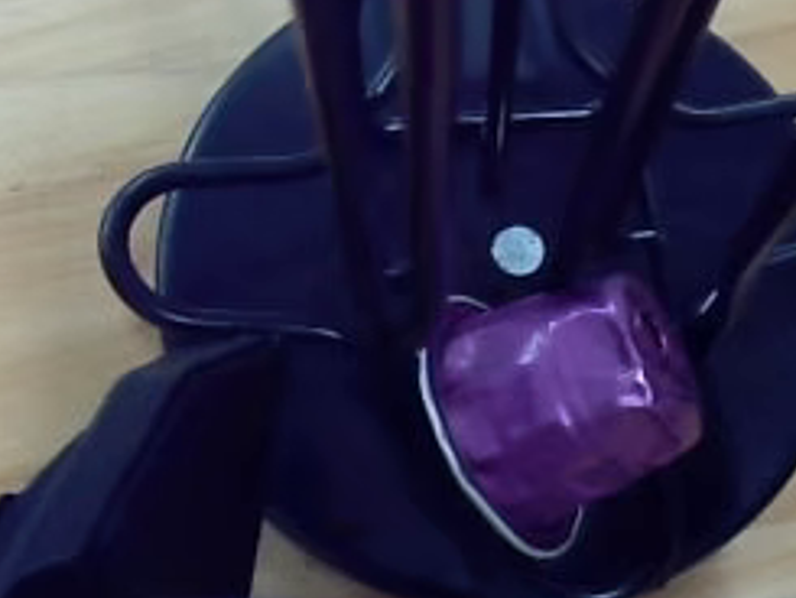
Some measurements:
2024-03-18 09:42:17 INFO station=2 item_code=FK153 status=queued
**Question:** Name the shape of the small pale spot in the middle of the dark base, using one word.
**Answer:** Circle

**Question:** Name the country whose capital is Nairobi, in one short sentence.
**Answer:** Nairobi is the capital of Kenya.

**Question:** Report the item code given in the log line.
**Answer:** The item code is FK153.

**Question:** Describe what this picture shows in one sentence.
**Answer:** A shiny purple capsule rests among the dark metal wires of a round-based rack on a light wooden surface, with a dark gripper finger at the lower left.

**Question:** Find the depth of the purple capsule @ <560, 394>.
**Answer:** 11 cm

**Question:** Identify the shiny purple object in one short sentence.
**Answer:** It looks like a coffee capsule.

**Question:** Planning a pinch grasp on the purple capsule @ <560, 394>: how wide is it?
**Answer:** 3 cm

